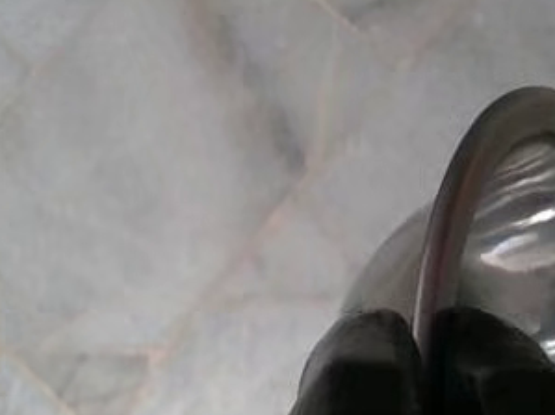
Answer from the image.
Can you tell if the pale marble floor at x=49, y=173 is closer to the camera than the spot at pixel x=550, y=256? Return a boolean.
false
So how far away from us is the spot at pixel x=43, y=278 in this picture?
~0.793m
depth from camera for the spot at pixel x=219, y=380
~0.721m
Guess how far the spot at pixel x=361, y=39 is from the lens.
~0.692m
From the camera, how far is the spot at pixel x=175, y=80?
~0.752m
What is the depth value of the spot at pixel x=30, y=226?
~0.802m
